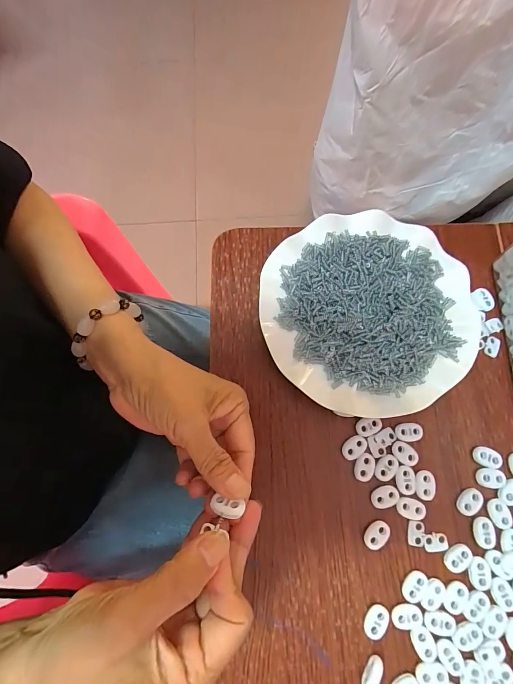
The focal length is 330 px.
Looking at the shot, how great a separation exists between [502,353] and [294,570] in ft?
0.858

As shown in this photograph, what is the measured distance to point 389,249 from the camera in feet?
1.015

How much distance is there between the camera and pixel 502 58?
1.492 feet

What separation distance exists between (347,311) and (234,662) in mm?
289

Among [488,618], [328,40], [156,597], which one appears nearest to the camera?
[156,597]

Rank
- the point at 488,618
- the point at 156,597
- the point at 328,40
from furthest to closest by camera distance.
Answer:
the point at 328,40 → the point at 488,618 → the point at 156,597

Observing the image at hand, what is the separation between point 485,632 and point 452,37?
62.9cm

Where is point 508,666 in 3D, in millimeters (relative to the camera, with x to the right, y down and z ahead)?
(184, 237, 243)

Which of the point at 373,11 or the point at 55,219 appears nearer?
the point at 55,219

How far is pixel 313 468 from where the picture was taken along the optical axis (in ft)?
0.926

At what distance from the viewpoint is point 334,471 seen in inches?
11.04

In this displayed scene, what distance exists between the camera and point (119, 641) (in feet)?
0.515

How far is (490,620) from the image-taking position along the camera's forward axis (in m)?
0.249

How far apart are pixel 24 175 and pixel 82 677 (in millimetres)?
346

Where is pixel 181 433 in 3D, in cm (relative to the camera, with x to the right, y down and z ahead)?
(-4.6, 5.6, 20.4)

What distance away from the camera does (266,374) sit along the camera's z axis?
11.86 inches

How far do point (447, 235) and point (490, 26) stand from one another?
30.2 cm

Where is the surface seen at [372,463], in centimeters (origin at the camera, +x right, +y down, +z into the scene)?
(9.8, 10.1, 27.8)

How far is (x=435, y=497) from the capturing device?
273 millimetres

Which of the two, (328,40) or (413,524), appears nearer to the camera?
(413,524)

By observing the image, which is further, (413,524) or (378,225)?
(378,225)

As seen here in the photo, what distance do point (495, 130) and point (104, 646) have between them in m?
0.764

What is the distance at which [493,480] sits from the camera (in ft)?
0.898
